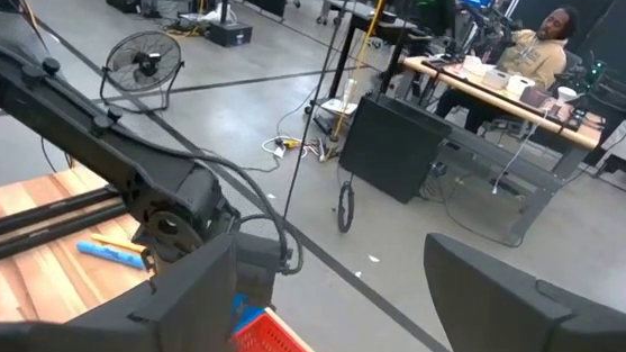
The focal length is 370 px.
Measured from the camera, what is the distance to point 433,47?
2900mm

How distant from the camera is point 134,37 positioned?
101.57 inches

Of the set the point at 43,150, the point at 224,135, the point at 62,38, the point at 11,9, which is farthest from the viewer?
the point at 62,38

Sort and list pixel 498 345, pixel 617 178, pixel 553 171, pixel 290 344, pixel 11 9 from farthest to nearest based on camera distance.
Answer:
pixel 617 178 > pixel 553 171 > pixel 11 9 > pixel 290 344 > pixel 498 345

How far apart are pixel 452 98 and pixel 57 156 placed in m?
2.78

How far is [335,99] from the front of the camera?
3.52 meters

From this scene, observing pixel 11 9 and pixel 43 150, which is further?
pixel 43 150

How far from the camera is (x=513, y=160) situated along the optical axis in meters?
2.53

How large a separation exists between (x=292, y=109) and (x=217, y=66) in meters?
1.07

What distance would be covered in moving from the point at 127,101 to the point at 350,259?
2.12 m

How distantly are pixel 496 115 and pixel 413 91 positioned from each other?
0.65m

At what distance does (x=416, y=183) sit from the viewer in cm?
254.8

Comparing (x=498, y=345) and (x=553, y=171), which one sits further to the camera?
(x=553, y=171)

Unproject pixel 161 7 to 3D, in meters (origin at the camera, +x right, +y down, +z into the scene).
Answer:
(-1.993, -2.209, 4.730)

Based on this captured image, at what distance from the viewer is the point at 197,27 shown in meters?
4.55

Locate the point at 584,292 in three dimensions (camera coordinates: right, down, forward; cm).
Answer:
(175.8, 75.7, 237.5)

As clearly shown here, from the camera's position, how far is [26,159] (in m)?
1.96

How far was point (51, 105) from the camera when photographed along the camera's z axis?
0.956 ft

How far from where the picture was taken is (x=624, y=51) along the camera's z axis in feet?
11.39

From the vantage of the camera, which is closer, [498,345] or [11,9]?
[498,345]

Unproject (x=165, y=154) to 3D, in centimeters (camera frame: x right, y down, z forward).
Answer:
(-14.0, -2.0, 33.9)

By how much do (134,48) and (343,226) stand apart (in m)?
1.96

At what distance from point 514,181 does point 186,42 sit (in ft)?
12.44
